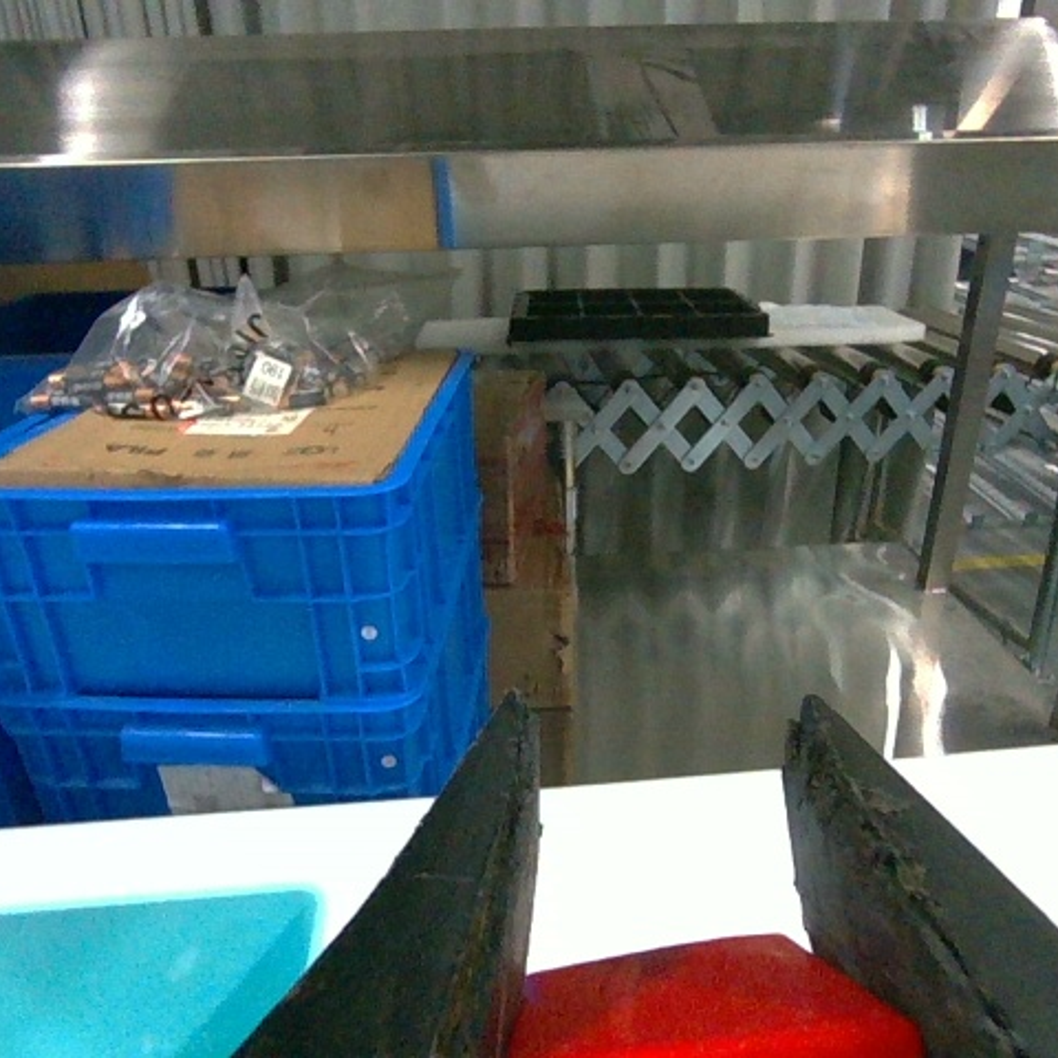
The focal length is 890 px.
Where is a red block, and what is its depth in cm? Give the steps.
Pixel: (739, 997)
Endpoints: (525, 997), (873, 997)
Size in the image = 873 - 525 = 348 px
Physical size ≈ 3.0 cm
Distance = focal length × physical size / size in the image = 890 × 3.0 / 348 = 7.7 cm
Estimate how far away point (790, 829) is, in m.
0.10
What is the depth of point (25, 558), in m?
0.58
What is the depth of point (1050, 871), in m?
0.53
